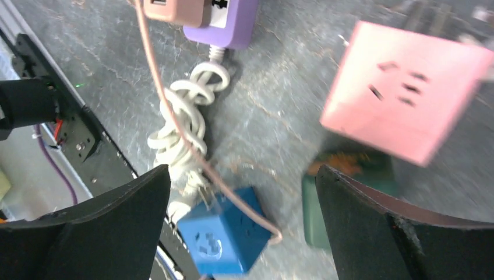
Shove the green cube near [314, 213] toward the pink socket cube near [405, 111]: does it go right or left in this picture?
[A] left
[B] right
[B] right
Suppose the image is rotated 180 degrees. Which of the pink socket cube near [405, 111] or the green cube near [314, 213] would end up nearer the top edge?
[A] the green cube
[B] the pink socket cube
[A] the green cube
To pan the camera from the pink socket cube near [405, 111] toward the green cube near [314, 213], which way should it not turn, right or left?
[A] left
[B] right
[B] right
